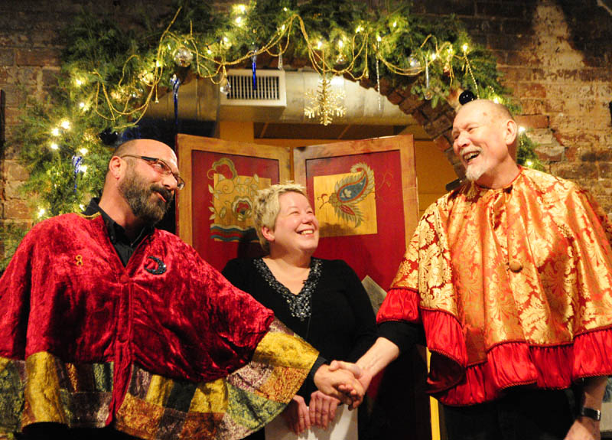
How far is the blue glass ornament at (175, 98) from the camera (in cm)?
329.3
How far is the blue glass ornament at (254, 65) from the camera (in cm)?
336.9
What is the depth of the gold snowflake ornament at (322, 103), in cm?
350.0
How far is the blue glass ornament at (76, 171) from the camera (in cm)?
300.2
